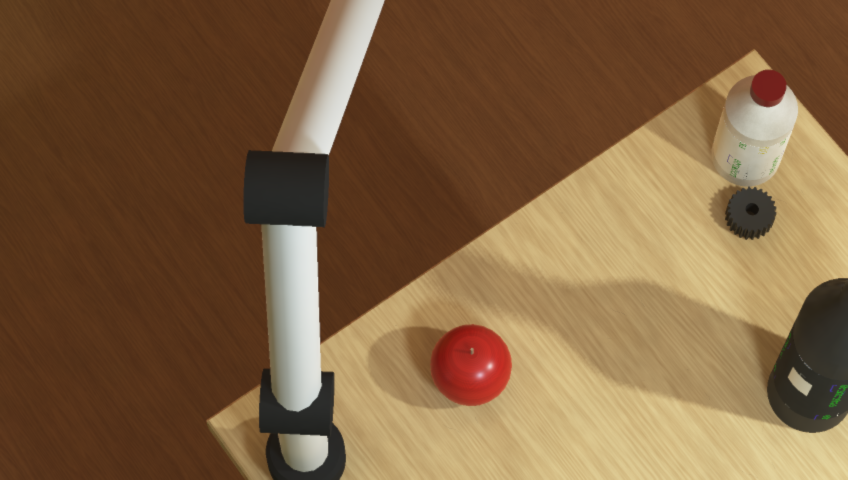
Check if the point at <249, 144> is closer to camera than the gear @ <747, 221>. Answer yes or no.
no
Find the distance between the point at <491, 347> and the camera. (in m)
1.94 metres
Estimate depth: the bottle @ <754, 129>. (in m)
1.96 metres
Which object lies further away from the lens, the point at <341, 20> or the point at <295, 62>?
the point at <295, 62>
